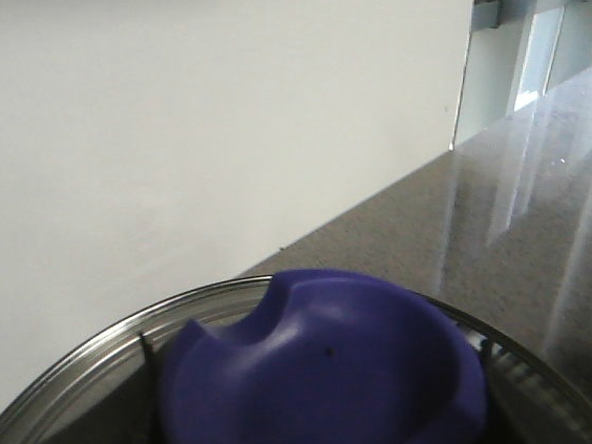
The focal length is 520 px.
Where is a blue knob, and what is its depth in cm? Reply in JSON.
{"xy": [340, 393], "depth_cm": 9.9}
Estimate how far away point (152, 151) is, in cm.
36.2
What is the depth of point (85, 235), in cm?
34.4
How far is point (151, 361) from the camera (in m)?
0.107
